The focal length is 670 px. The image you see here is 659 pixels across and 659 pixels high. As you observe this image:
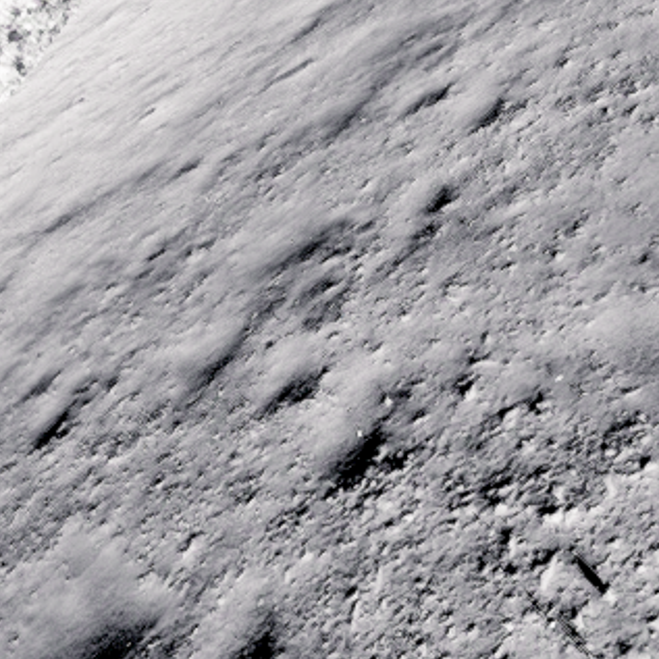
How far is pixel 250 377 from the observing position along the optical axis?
600cm

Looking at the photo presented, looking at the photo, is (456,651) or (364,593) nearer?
(456,651)

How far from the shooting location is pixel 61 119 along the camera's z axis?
50.6 feet

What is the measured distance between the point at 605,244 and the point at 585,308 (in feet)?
2.07

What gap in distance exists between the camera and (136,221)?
32.3 feet

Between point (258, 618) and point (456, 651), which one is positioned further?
point (258, 618)

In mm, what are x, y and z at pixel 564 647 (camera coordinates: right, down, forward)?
(1082, 1476, 3359)

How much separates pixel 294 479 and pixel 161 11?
15529mm

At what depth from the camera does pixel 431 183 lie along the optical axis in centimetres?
662

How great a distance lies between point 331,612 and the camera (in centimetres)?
407

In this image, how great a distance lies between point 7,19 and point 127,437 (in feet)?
55.3

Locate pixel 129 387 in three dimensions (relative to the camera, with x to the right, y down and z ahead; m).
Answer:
(-2.14, 0.60, 6.95)

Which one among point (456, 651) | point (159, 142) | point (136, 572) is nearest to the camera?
point (456, 651)

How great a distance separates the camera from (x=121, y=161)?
1206 cm

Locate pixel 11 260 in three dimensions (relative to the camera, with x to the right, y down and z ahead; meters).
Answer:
(-5.95, -1.30, 11.85)

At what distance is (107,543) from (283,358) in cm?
213

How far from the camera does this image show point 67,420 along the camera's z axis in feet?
23.5

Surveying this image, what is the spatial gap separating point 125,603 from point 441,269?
359 centimetres

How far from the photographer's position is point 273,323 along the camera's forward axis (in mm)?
6366

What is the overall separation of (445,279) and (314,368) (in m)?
1.31

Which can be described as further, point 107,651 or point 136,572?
point 136,572

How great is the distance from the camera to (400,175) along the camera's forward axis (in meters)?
6.98

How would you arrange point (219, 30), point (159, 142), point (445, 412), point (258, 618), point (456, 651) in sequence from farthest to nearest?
point (219, 30) > point (159, 142) > point (445, 412) > point (258, 618) > point (456, 651)
